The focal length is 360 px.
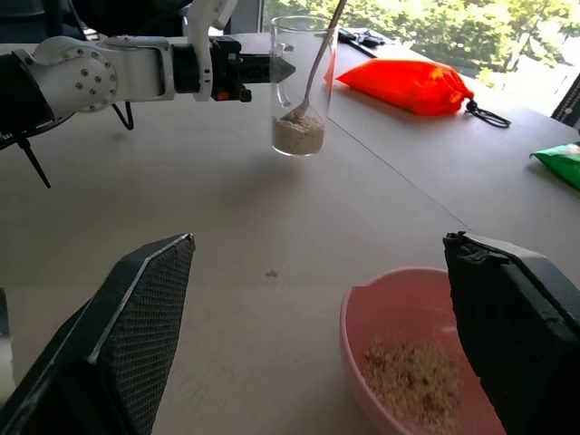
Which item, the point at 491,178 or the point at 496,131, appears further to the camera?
the point at 496,131

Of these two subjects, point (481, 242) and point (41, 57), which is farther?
point (41, 57)

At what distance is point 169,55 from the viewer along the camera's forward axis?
334 millimetres

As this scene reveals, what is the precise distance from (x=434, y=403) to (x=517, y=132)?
0.52 meters

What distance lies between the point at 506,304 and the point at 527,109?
29.08 inches

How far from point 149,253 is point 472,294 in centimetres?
7.4

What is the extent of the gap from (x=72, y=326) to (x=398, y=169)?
419 millimetres

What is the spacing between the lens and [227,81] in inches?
14.59

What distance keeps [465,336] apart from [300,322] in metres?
0.18

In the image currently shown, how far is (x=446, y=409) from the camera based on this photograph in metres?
0.20

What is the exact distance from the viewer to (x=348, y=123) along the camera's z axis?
51.6 cm

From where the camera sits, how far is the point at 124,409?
6.1 centimetres

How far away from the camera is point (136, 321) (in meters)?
0.07

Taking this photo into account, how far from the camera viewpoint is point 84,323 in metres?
0.06

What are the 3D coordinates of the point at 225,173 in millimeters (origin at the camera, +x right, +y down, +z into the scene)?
(-66, -49, 388)

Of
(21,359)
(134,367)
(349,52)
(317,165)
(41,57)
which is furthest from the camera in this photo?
(349,52)

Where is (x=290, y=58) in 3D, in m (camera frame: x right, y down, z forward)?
(0.004, -0.156, 0.345)

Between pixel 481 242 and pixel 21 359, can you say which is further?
pixel 21 359

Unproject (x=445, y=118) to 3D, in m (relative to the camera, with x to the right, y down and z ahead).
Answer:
(0.258, -0.164, 0.577)

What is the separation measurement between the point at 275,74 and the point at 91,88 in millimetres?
170

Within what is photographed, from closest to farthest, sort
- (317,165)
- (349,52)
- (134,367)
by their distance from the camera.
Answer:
1. (134,367)
2. (317,165)
3. (349,52)

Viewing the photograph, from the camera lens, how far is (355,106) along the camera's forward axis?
22.21 inches

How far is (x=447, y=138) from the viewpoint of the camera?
0.52m
